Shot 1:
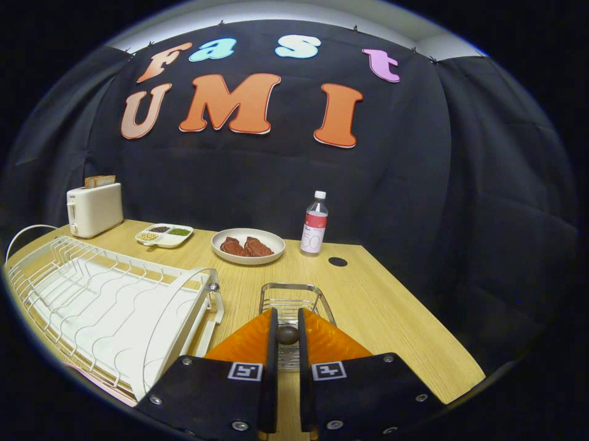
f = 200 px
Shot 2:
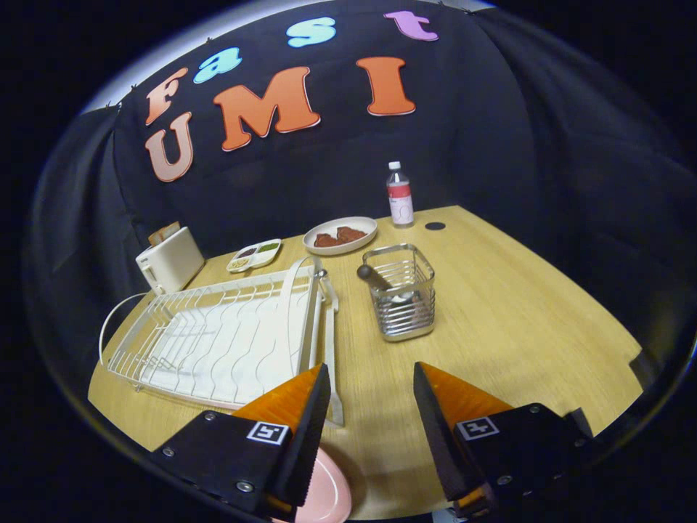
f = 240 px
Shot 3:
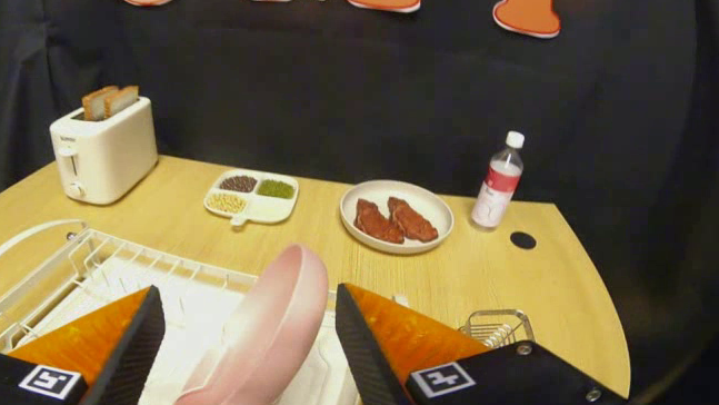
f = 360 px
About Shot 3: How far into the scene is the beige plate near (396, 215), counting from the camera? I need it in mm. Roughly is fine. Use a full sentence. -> The estimated depth of the beige plate near (396, 215) from the camera is 617 mm.
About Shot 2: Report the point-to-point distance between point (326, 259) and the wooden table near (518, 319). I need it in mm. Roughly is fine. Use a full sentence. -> A string stretched from point (326, 259) to the wooden table near (518, 319) would measure 404 mm.
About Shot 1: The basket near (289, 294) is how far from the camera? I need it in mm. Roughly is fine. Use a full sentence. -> From the look of it, the basket near (289, 294) is 344 mm from the camera.
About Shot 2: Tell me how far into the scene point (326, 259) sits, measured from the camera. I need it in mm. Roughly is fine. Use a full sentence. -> In camera coordinates, point (326, 259) has a depth of 529 mm.
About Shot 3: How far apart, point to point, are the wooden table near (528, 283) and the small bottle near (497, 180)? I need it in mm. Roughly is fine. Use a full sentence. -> From the wooden table near (528, 283) to the small bottle near (497, 180) it is 198 mm.
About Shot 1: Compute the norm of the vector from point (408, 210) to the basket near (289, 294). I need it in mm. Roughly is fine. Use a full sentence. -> The distance from point (408, 210) to the basket near (289, 294) is 615 mm.
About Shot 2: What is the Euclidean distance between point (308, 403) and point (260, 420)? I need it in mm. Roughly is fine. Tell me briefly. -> Straight-line distance, point (308, 403) to point (260, 420): 26 mm.
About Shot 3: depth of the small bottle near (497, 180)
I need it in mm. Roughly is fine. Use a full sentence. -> The small bottle near (497, 180) has a depth from the camera of 584 mm.
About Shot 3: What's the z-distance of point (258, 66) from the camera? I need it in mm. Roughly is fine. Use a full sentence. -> Along the camera's viewing axis, point (258, 66) is 679 mm out.
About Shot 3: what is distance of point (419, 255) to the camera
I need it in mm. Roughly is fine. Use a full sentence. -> Looking through the camera, point (419, 255) is about 555 mm away.
